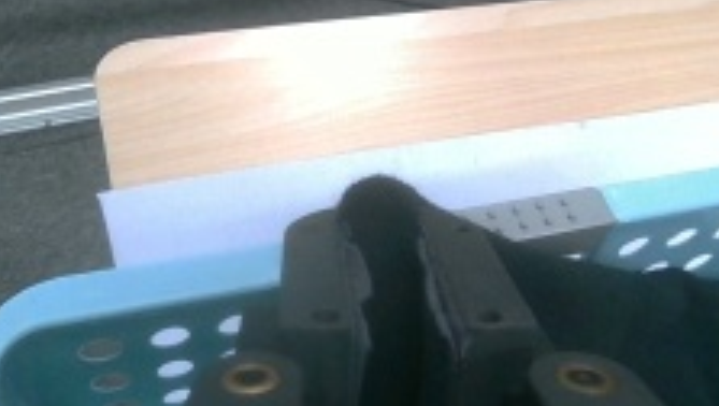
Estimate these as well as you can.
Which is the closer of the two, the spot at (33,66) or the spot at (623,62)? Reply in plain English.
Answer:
The closer one is the spot at (623,62).
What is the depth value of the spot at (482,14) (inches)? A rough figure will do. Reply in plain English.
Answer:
Maybe 15 inches.
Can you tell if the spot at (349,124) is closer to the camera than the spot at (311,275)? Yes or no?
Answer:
no
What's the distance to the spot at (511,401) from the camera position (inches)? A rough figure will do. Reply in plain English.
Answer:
Around 3 inches.
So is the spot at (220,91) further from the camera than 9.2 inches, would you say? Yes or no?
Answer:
yes
